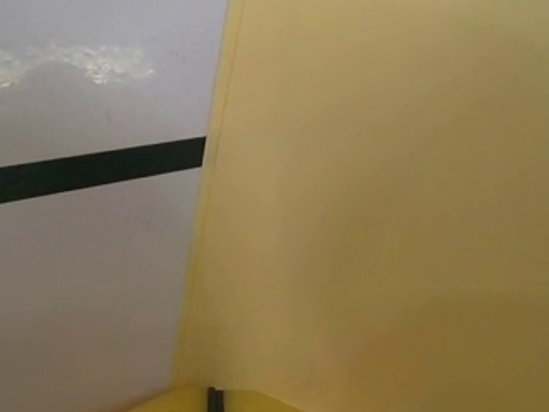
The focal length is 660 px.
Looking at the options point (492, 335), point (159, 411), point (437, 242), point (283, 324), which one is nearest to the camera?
point (159, 411)

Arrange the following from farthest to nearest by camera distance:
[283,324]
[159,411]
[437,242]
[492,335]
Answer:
[492,335] → [437,242] → [283,324] → [159,411]

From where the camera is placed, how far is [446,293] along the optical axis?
13.1cm

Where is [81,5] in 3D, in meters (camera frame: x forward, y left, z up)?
(0.072, 0.022, 0.022)

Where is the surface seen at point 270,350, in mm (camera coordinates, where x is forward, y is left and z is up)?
(102, 1, -22)

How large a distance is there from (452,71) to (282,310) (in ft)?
0.173

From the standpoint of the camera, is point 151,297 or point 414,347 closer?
point 151,297

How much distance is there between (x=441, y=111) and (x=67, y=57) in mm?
71

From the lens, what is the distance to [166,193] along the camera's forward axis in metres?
0.084

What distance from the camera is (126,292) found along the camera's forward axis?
0.272 feet

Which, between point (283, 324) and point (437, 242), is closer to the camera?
point (283, 324)

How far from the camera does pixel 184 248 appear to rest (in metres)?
0.088

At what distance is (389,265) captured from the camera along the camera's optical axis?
0.386 feet

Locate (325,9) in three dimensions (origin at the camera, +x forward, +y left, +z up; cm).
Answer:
(9.7, -0.7, 2.9)

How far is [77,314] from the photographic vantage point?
0.259ft

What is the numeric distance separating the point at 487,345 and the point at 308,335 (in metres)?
0.056

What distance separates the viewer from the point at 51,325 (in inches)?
3.02

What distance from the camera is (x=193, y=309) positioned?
9.1 cm

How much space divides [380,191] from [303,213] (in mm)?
17

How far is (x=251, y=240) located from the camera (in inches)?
3.78

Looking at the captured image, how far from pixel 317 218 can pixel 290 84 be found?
0.022 metres

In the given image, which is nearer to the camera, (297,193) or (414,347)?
(297,193)

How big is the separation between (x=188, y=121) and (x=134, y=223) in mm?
15
